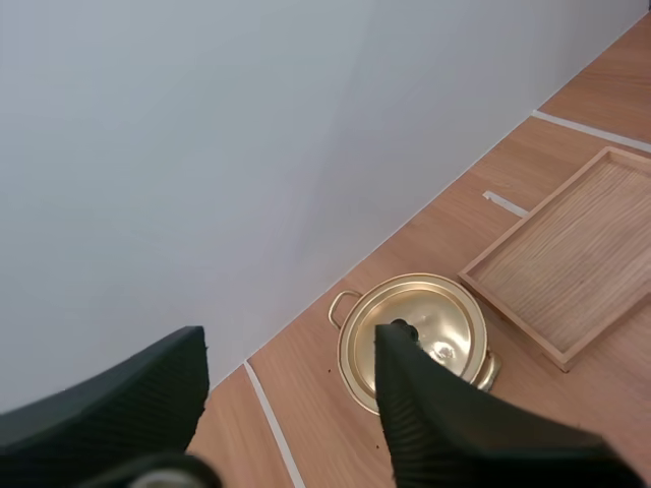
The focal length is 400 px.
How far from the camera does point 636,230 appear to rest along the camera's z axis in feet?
1.463

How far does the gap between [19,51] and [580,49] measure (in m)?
0.726

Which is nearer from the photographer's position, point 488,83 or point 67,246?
point 67,246

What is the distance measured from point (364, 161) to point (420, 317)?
221 mm

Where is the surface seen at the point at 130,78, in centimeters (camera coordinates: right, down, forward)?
(-18.2, -14.8, 35.3)

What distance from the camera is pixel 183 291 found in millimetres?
502

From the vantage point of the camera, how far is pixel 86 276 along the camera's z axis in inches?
16.92

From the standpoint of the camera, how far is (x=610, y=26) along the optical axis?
62.6 centimetres

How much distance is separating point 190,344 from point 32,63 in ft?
1.104

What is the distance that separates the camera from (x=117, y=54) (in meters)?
0.339

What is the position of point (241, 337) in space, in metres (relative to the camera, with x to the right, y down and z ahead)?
(-0.137, 0.142, 0.594)

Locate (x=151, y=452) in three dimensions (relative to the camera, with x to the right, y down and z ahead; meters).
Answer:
(-0.040, 0.046, 0.087)

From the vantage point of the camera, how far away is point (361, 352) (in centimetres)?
45.7

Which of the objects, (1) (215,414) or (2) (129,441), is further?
(1) (215,414)

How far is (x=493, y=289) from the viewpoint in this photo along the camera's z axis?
489 mm

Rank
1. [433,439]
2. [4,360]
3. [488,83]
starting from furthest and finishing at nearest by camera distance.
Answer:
[488,83], [4,360], [433,439]

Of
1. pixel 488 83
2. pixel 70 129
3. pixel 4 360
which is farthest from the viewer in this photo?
pixel 488 83

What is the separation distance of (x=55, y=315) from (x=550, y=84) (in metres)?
0.763

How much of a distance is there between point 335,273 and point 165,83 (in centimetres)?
35.9

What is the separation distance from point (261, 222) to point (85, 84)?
235mm

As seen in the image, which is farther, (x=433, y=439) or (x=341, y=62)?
(x=341, y=62)

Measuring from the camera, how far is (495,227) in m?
0.549

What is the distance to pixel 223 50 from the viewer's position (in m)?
0.378
